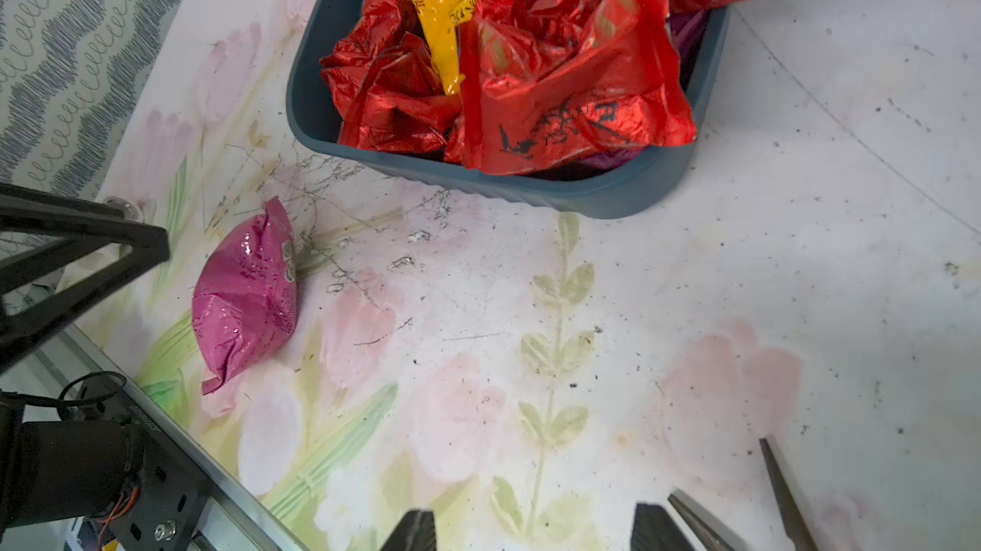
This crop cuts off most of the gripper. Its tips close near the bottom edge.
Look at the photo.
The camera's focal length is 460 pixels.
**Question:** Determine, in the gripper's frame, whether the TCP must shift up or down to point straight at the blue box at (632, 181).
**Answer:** Up.

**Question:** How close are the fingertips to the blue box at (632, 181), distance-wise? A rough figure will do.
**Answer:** 0.12 m.

